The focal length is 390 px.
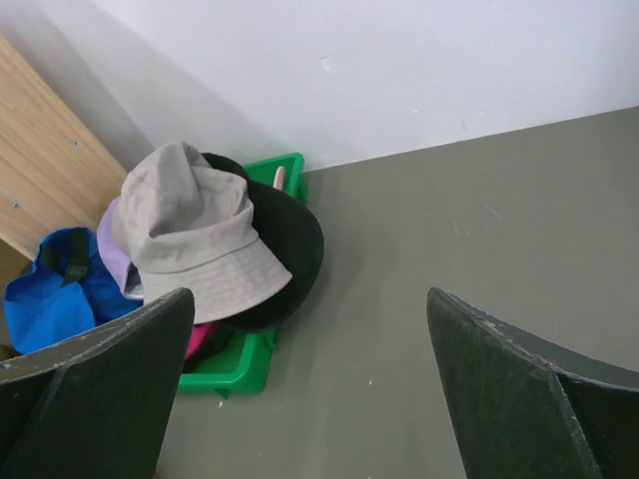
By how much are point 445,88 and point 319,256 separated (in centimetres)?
31.4

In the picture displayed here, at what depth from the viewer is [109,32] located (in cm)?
54.8

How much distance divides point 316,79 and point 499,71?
0.247 metres

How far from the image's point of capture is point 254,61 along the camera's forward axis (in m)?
0.550

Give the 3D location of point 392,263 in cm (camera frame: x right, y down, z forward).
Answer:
(9.0, 2.6, 47.9)

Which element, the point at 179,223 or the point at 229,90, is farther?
the point at 229,90

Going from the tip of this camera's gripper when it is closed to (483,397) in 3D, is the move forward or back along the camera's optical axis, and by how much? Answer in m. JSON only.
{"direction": "back", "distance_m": 0.048}

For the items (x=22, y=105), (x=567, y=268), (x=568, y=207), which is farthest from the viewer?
(x=22, y=105)

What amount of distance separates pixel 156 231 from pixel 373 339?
0.243 m

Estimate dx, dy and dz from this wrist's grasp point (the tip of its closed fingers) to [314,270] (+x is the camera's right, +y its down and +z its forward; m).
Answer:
(-0.002, 0.010, 0.268)

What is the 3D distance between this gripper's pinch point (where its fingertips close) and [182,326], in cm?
4.7

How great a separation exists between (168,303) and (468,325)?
0.092m

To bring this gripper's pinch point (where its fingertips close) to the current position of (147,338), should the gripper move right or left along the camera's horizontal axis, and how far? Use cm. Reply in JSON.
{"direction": "left", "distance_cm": 4.4}

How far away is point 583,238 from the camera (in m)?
0.415

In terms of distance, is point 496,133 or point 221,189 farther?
point 496,133

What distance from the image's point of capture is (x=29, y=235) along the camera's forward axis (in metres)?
0.475

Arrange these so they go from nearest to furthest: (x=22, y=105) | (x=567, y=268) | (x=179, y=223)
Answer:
(x=179, y=223) < (x=567, y=268) < (x=22, y=105)

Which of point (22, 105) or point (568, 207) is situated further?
point (22, 105)

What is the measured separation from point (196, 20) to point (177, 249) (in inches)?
14.00

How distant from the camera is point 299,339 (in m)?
0.451

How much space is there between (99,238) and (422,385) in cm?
42.8

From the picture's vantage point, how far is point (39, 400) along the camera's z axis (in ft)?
0.217

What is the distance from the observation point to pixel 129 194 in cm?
37.6

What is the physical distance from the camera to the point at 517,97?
534mm

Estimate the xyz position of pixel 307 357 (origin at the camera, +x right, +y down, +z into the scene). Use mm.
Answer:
(-14, 127, 431)

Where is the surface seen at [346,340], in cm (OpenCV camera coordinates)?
(3.0, 10.7, 42.9)

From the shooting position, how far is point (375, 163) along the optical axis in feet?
2.070
